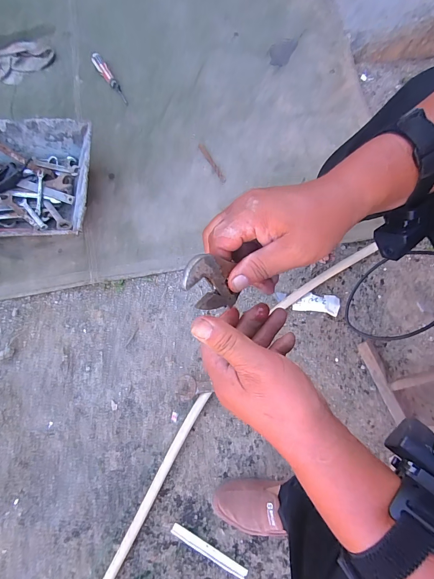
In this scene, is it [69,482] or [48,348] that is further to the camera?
[48,348]

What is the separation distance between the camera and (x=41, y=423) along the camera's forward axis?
66.9cm

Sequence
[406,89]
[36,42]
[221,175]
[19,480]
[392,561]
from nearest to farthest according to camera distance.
[392,561], [406,89], [19,480], [221,175], [36,42]

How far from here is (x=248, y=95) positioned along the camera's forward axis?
892mm

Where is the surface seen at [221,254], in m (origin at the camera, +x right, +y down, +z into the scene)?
(0.005, -0.028, 0.253)

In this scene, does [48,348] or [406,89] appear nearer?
[406,89]

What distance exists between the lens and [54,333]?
731 mm

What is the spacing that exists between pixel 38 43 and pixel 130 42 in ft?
0.848

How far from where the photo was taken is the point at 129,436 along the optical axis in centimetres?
66.7

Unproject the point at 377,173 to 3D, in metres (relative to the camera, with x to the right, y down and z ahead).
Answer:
(0.128, -0.091, 0.237)

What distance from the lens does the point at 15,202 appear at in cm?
77.3

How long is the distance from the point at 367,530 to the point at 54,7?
138.1 centimetres

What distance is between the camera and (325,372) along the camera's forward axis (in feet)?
2.249

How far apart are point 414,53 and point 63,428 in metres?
1.430

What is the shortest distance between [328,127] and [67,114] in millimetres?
719

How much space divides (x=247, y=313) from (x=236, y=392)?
0.089 meters

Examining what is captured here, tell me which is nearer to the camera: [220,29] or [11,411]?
[11,411]

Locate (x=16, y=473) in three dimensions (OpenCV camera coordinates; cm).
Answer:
(-43.3, 39.9, 63.6)

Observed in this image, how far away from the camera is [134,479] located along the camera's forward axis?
640 millimetres

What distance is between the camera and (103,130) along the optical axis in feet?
2.823

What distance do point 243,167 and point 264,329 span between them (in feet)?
2.147

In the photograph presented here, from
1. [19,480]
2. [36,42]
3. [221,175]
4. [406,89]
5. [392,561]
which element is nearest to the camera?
[392,561]

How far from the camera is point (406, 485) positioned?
0.194 meters
